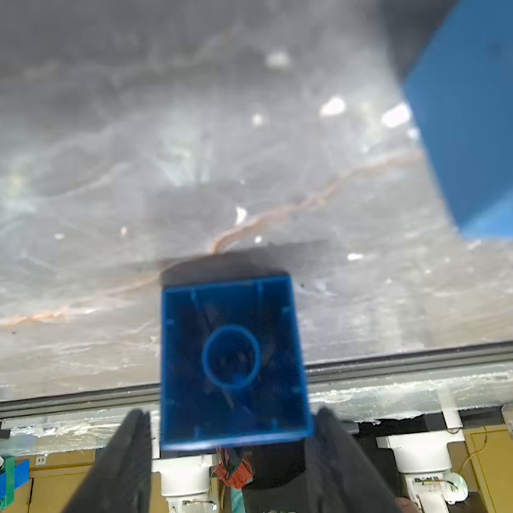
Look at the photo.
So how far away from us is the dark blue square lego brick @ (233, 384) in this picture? Estimated at 80 mm.
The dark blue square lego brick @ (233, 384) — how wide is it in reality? Close to 30 mm.
